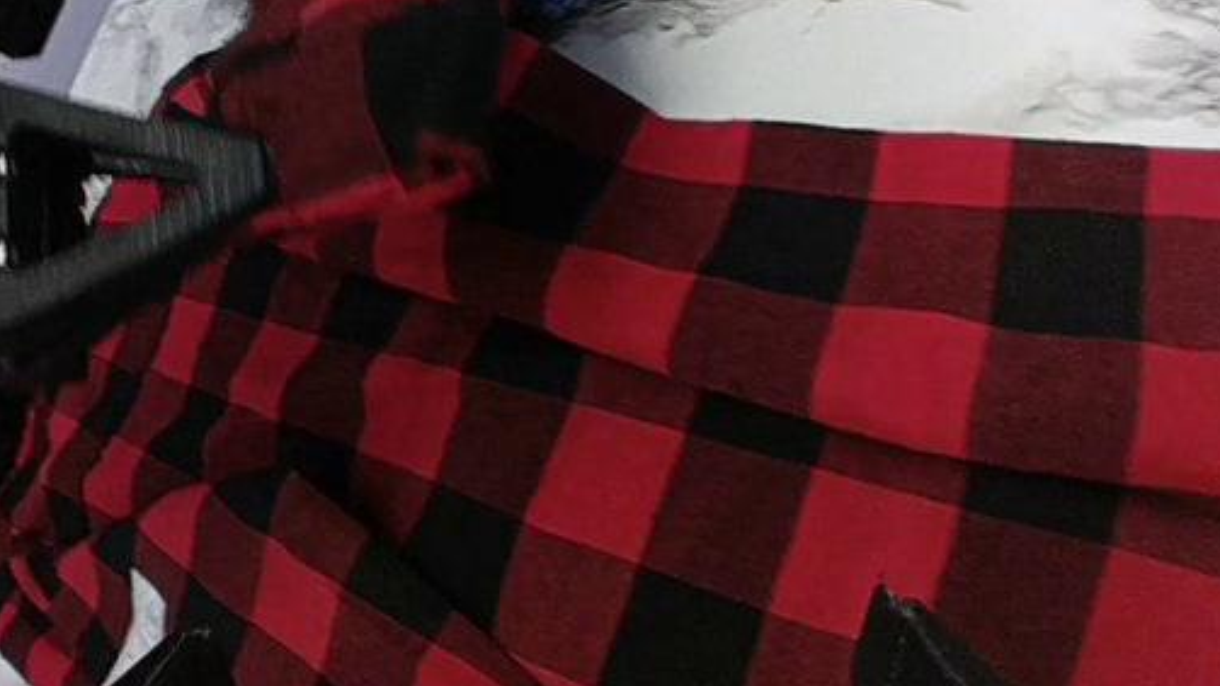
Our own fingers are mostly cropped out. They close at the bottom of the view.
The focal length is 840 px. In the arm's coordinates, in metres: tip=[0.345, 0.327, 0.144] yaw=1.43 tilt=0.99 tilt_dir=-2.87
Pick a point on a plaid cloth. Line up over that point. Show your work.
Plaid cloth: at (529, 481)
Spot straight below the gripper: (788, 627)
Error right in the picture ≈ -0.078 m
Error up in the picture ≈ 0.049 m
Picture right, in the arm's axes = (cos(yaw), sin(yaw)) = (cos(1.43), sin(1.43)) = (0.140, 0.990)
Picture up, in the arm's axes = (-sin(yaw), cos(yaw)) = (-0.990, 0.140)
Move = error right × picture right + error up × picture up = -0.078 × (0.140, 0.990) + 0.049 × (-0.990, 0.140) = (-0.059, -0.070) m
Goal = tip + move = (0.345, 0.327) + (-0.059, -0.070) = (0.286, 0.257) m
Distance to move = √((-0.059)² + (-0.070)²) = 0.092 m
Lined up to begin with (within 0.02 m)? 0.092 ≥ 0.02, so no
